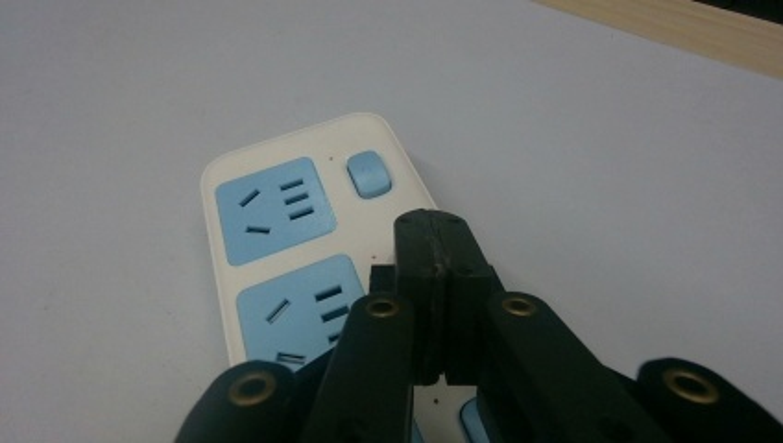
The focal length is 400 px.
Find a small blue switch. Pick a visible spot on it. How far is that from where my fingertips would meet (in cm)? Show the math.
Where the fingertips would meet: at (422, 251), depth ≈ 11.2 cm
Small blue switch: at (368, 172), depth ≈ 13.2 cm
Ahead = object depth − fingertip depth = 13.2 − 11.2 = 2.0 cm
Right of the fingertips ≈ -1.6 cm
Down from the fingertips ≈ -2.5 cm
Distance = √(ahead² + right² + down²) = √(2.0² + (-1.6)² + (-2.5)²) = 3.6 cm
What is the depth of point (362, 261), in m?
0.116
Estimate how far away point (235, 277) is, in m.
0.115
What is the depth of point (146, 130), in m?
0.194
